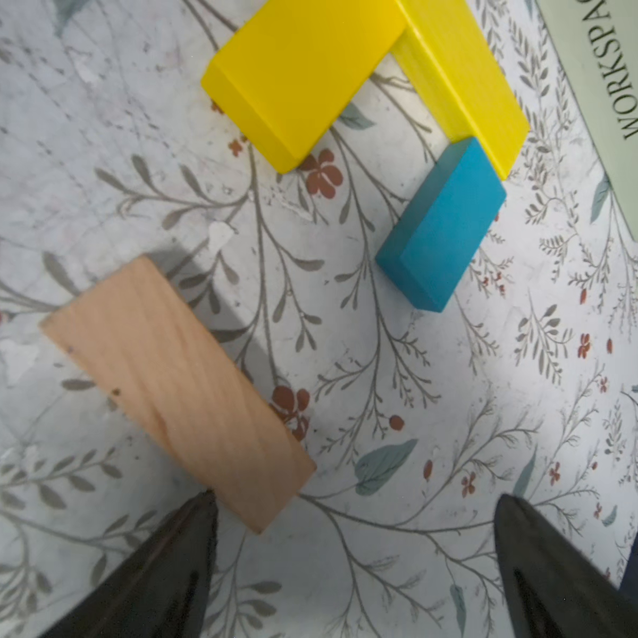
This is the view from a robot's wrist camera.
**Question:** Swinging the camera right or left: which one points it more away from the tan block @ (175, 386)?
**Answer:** right

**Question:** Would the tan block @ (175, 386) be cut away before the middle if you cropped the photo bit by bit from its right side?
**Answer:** no

